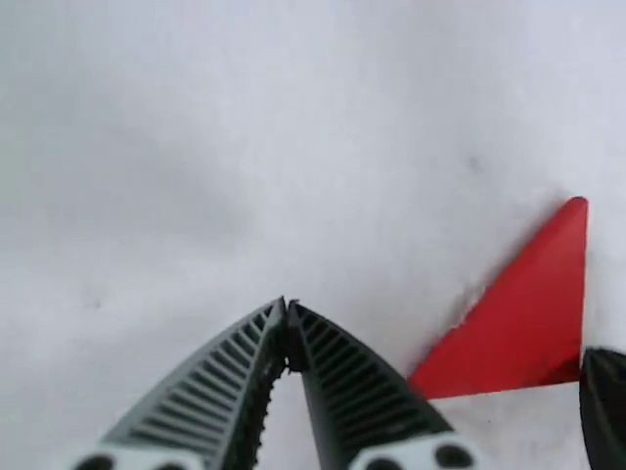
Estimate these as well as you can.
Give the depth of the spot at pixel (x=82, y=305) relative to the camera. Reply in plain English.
Depth: 149 mm.
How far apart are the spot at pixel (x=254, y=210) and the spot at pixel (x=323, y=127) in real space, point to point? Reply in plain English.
The distance is about 35 mm.
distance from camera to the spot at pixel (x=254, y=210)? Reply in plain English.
147 mm or so.
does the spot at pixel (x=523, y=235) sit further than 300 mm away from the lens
No
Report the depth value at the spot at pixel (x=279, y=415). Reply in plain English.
Maybe 159 mm.
